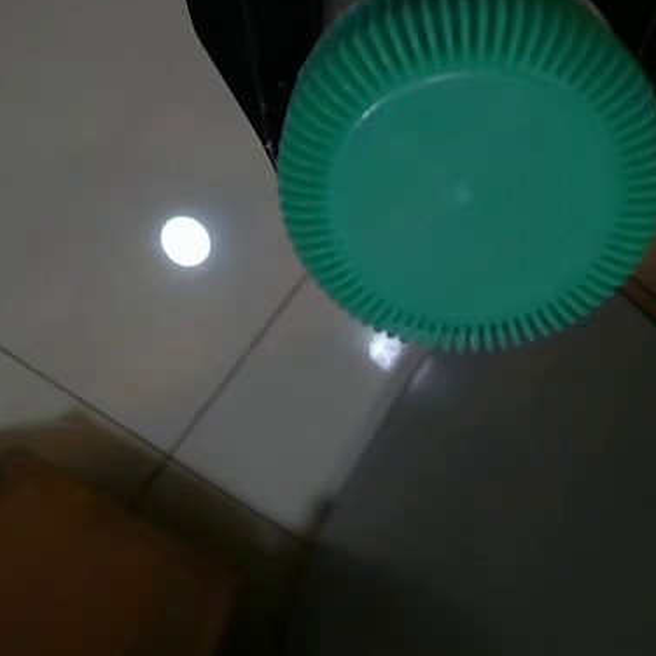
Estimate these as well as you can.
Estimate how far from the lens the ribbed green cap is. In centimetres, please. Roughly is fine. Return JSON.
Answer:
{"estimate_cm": 6}
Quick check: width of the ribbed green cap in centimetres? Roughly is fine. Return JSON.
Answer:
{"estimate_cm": 3}
